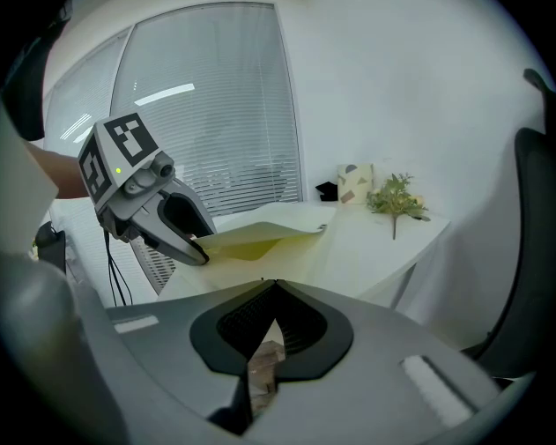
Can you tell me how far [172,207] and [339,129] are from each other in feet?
2.86

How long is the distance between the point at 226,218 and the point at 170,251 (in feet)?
1.66

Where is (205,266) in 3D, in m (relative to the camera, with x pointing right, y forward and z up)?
(-0.092, 0.155, -0.057)

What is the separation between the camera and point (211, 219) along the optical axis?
187 millimetres

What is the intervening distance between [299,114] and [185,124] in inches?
23.15

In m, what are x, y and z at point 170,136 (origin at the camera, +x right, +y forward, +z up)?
(-0.545, 0.486, 0.431)

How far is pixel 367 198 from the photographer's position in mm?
531

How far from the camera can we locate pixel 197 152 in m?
0.56

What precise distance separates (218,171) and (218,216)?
0.23 meters

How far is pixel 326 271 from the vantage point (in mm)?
204

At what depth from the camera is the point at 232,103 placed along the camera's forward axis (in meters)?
0.52

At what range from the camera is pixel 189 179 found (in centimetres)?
58.4

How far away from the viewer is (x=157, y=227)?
107mm

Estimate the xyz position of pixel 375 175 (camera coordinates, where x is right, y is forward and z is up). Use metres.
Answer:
(0.458, 0.519, 0.215)

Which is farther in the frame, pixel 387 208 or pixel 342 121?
pixel 342 121

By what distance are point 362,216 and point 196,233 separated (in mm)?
473

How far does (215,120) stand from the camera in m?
0.53

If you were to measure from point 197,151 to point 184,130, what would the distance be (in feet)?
0.44

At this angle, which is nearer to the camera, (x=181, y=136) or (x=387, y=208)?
(x=387, y=208)

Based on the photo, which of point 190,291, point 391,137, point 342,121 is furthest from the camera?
point 342,121

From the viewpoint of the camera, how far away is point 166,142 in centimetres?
49.0

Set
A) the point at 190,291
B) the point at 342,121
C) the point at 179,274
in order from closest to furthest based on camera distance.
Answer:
the point at 190,291, the point at 179,274, the point at 342,121
